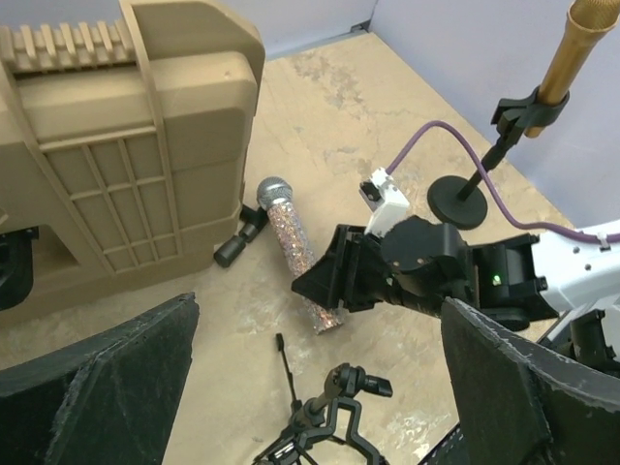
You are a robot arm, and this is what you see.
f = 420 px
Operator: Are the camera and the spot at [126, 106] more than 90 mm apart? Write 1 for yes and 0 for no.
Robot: 1
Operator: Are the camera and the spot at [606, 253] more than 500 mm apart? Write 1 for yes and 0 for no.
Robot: 0
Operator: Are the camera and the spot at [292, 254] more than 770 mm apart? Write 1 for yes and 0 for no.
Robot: 0
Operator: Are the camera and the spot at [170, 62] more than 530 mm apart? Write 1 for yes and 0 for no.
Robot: 0
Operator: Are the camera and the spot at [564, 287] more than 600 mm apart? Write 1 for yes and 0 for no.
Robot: 0
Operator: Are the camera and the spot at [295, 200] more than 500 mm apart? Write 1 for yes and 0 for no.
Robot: 1
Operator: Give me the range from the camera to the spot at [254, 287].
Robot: I'd estimate 585 mm.
